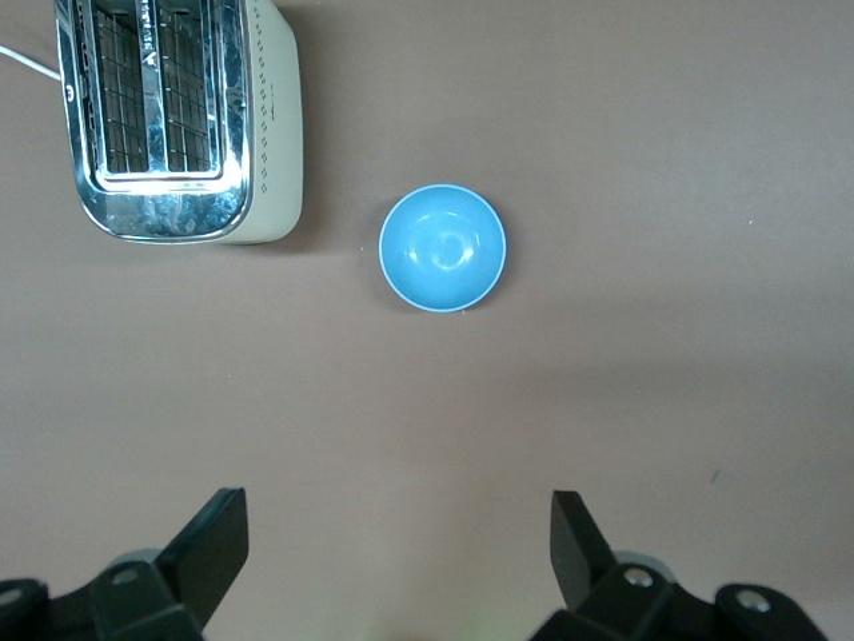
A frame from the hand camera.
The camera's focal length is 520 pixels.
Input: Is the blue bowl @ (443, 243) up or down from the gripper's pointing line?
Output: Up.
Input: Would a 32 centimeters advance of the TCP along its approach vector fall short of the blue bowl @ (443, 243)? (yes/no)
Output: Yes.
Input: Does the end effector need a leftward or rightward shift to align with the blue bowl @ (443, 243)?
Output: Right.
